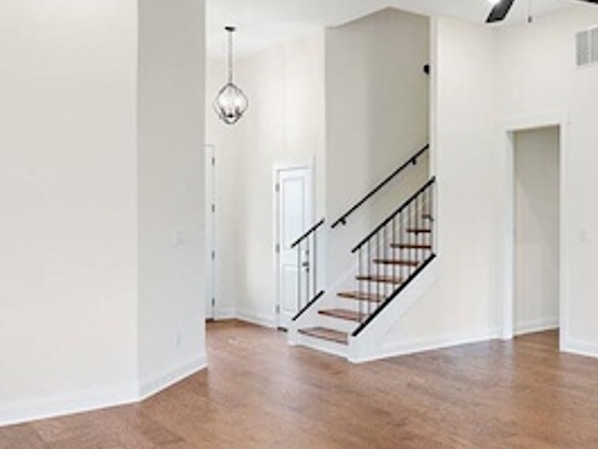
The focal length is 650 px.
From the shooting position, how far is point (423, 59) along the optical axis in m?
8.41

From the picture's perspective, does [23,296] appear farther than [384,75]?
No

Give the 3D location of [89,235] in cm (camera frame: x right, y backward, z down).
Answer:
(-144, -525, 8)

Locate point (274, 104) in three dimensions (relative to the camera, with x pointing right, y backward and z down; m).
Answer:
(-0.25, -9.14, -1.62)

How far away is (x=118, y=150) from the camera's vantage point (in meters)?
5.34

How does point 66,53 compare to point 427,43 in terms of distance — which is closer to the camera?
point 66,53

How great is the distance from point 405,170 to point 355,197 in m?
0.78

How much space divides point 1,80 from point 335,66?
3915 mm

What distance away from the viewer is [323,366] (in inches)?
250

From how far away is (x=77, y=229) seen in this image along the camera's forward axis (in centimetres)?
522

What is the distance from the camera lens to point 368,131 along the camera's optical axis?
8158 millimetres

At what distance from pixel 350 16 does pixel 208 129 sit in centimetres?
330

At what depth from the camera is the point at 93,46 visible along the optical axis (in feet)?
17.3

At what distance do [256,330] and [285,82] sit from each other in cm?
327

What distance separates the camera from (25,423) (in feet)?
16.5

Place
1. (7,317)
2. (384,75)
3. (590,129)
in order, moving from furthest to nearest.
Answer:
(384,75)
(590,129)
(7,317)

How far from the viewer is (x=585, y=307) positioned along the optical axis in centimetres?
614

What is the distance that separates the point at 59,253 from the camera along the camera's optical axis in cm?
516

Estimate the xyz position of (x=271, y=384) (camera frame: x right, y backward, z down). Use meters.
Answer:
(-0.17, -5.75, 1.36)

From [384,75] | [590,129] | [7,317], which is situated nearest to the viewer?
[7,317]

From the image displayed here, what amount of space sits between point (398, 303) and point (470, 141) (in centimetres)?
200

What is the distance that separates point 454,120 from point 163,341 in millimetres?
3671
